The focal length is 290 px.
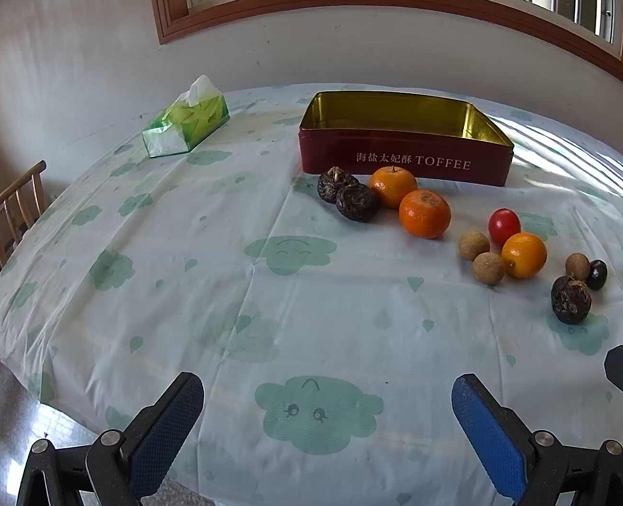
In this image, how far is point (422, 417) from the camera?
13.0 centimetres

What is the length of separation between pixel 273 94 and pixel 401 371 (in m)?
0.635

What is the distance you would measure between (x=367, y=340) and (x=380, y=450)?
6.6 centimetres

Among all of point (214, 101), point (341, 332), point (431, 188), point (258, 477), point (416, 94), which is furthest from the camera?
point (214, 101)

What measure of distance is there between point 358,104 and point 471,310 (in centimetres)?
35.7

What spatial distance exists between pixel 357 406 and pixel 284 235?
0.485ft

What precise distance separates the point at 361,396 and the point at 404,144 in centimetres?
23.6

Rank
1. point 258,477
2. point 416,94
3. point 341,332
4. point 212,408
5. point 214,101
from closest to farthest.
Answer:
1. point 258,477
2. point 212,408
3. point 341,332
4. point 416,94
5. point 214,101

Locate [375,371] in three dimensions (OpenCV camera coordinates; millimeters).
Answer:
(36, 66, 154)

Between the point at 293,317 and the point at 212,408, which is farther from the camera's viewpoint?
the point at 293,317

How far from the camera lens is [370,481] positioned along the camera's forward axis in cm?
11.0

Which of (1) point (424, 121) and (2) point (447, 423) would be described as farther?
(1) point (424, 121)

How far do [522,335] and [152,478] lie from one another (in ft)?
0.698

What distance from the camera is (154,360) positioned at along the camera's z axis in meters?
0.171

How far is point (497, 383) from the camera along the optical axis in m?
0.135

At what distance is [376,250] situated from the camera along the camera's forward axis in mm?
221

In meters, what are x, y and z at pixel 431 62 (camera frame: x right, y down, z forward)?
(0.301, -0.516, 0.615)

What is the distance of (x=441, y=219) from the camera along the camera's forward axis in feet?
0.686

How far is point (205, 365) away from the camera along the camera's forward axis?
0.545 ft

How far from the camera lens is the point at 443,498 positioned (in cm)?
9.7

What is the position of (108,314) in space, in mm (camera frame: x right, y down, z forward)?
(-173, 46, 203)

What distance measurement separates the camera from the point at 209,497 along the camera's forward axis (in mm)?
109

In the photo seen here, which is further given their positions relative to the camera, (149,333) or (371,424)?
(149,333)
